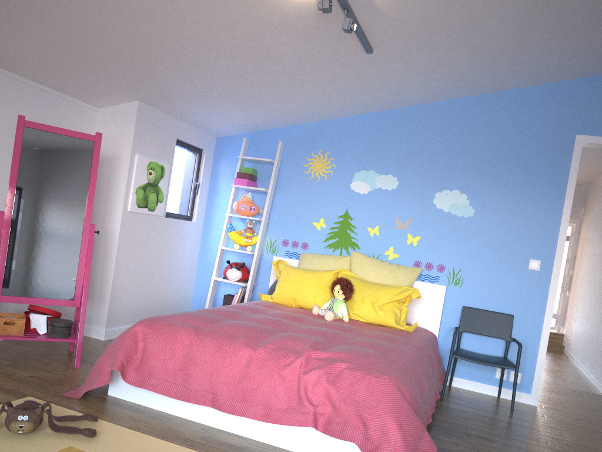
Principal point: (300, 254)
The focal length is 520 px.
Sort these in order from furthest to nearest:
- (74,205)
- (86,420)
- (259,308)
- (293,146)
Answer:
(293,146)
(259,308)
(74,205)
(86,420)

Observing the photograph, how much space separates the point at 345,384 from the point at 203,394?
0.72 m

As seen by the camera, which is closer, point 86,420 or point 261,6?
point 86,420

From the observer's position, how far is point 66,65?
3242mm

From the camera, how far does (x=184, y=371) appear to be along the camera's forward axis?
265 cm

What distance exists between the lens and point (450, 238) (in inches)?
170

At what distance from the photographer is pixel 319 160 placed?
4.72m

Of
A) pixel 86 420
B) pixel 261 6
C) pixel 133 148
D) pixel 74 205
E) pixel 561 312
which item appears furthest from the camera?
pixel 561 312

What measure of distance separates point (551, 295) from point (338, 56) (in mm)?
2434

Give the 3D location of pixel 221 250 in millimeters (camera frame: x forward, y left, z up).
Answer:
(4768, 730, 39)

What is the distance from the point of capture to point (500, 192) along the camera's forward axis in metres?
4.20

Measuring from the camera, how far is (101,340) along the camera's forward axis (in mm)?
3979

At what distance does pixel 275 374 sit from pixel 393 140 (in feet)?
8.85

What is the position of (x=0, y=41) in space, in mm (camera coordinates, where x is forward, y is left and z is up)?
(2890, 1670, 1182)

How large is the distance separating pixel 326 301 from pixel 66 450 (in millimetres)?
2228

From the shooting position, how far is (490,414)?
3651 millimetres

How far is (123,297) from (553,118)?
3673mm

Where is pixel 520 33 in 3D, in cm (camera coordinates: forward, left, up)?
(319, -134, 135)

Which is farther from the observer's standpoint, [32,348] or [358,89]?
[358,89]

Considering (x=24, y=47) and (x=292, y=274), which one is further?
(x=292, y=274)

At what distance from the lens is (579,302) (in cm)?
868

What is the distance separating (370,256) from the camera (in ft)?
14.3

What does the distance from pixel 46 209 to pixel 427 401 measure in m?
2.59
